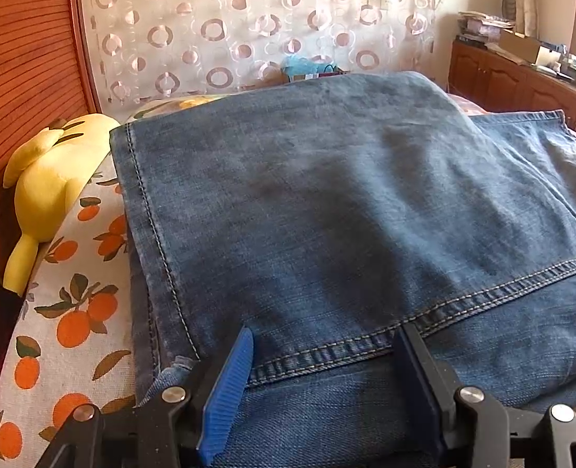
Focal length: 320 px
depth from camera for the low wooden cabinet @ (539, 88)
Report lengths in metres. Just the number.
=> 1.12
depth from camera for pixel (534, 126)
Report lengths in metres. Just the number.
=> 0.28
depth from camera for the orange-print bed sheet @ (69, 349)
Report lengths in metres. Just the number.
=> 0.13
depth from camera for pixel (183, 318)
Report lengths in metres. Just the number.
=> 0.12
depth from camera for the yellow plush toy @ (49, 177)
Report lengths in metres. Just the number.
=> 0.45
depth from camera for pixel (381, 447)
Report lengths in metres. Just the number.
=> 0.08
